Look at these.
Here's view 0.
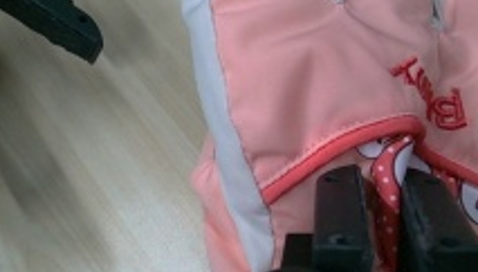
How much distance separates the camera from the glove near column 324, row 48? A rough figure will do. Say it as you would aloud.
ninety-nine millimetres
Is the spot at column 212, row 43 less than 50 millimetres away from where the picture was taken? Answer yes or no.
no
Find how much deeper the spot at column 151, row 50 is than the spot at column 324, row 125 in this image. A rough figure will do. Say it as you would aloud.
one hundred thirty-seven millimetres
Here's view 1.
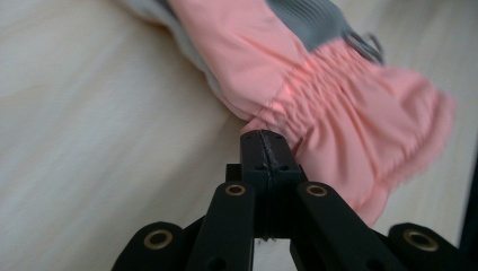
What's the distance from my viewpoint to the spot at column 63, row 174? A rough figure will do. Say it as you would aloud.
one hundred five millimetres
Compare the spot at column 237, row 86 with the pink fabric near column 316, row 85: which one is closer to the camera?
the spot at column 237, row 86
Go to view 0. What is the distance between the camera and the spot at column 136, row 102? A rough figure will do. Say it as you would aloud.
two hundred twenty-four millimetres
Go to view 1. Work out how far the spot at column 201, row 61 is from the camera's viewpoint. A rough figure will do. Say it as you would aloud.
one hundred twenty-six millimetres
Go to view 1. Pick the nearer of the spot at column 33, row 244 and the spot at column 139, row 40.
the spot at column 33, row 244
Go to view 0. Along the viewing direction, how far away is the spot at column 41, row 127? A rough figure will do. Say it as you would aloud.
two hundred thirty-nine millimetres
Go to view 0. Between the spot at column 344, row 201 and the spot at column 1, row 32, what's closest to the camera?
the spot at column 344, row 201
